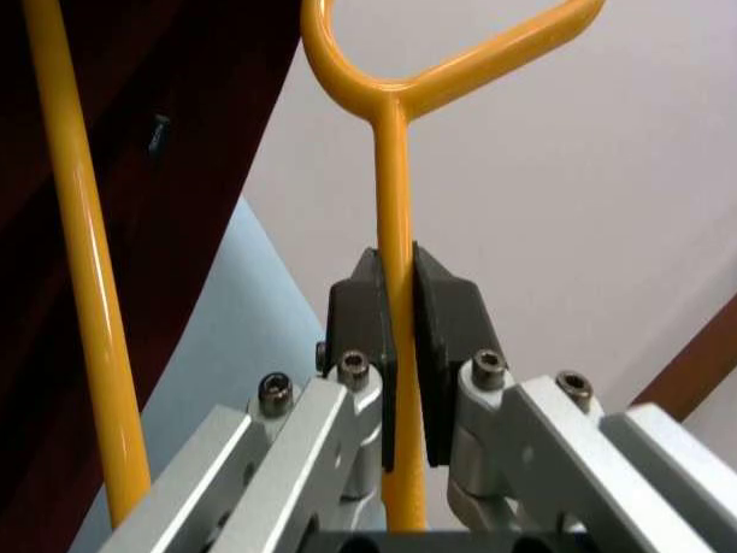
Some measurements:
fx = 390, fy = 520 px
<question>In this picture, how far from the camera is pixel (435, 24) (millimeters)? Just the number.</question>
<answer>634</answer>
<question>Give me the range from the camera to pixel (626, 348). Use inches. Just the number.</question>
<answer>27.6</answer>
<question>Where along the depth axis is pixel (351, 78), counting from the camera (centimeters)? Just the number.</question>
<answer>13.6</answer>
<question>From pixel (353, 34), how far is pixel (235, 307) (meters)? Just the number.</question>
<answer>0.375</answer>
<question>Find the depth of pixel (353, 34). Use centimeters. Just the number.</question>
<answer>63.2</answer>
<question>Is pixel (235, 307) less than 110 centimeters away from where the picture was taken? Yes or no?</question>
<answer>Yes.</answer>
